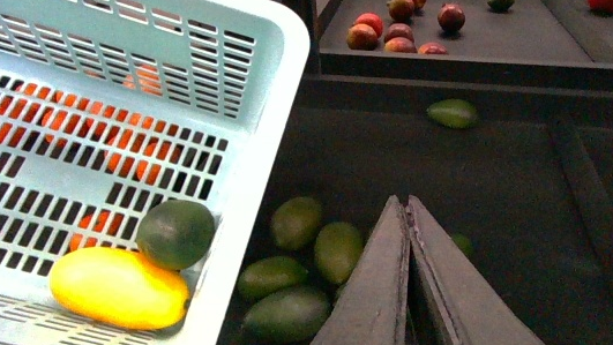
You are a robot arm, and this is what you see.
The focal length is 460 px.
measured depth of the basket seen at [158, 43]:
15.6 in
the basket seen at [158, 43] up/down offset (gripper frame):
Down 3.2 in
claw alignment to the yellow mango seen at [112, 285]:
Left 7.9 in, down 9.3 in
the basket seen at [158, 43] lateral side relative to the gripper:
Left
